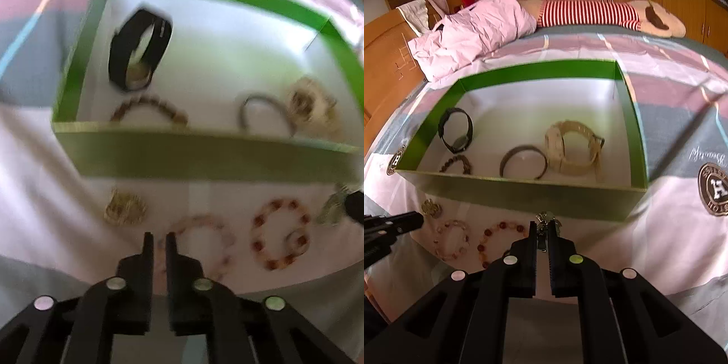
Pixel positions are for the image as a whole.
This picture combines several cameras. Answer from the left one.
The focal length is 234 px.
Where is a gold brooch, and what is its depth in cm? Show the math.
Pixel: (124, 206)
Edges: (107, 204), (146, 217)
Size in pixels = sqrt((146 - 107)^2 + (217 - 204)^2) = 41 px
Actual size: about 2.7 cm
Distance from the camera = focal length * actual size / size in pixels = 234 * 2.7 / 41 = 15.4 cm
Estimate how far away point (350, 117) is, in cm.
18.7
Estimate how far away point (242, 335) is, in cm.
5.3
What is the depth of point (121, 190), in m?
0.161
